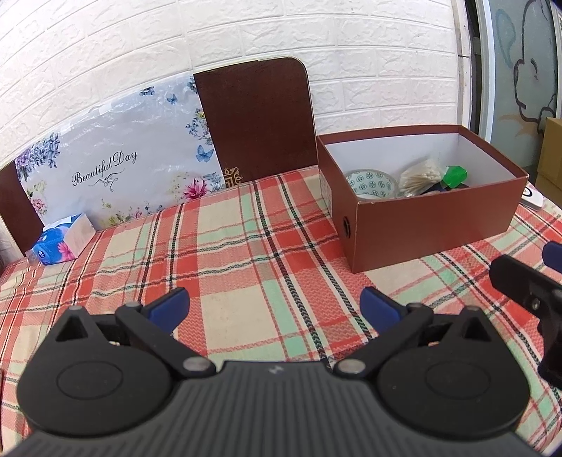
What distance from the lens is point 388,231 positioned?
0.858ft

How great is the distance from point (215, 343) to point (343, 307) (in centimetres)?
14.3

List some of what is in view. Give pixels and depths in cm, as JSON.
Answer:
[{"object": "patterned bowl", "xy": [372, 183], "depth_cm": 39.3}, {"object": "blue tissue pack", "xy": [61, 239], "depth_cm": 39.4}, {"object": "open brown box", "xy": [432, 225], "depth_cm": 26.0}, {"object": "brown board", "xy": [260, 120], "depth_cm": 48.3}]

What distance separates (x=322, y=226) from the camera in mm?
382

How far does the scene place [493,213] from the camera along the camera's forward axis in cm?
26.1

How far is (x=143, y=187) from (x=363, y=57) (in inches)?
21.80

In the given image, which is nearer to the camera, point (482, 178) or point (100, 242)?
point (482, 178)

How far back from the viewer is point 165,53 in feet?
1.270

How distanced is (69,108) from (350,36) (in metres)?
0.614

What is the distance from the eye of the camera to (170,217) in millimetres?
473

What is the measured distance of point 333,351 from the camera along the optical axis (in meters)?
0.228

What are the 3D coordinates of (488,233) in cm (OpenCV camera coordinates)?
(31.4, 1.0, 28.7)

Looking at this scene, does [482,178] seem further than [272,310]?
Yes

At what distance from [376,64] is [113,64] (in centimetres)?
56.0

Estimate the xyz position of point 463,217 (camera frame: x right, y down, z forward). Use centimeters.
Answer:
(23.0, -1.2, 25.7)

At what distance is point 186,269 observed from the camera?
0.355 meters

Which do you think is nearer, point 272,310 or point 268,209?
point 272,310

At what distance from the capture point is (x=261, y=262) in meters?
0.345
